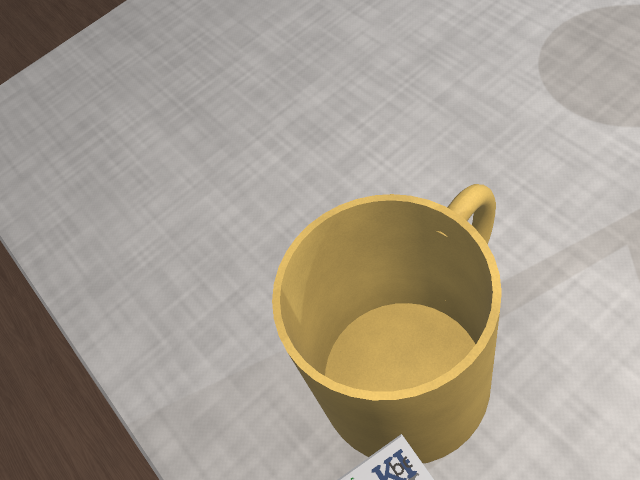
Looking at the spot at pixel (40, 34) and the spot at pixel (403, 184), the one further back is the spot at pixel (40, 34).
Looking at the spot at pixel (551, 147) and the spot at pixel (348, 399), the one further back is the spot at pixel (551, 147).
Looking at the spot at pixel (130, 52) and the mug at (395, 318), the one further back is the spot at pixel (130, 52).
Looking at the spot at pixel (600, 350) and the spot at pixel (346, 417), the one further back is the spot at pixel (600, 350).
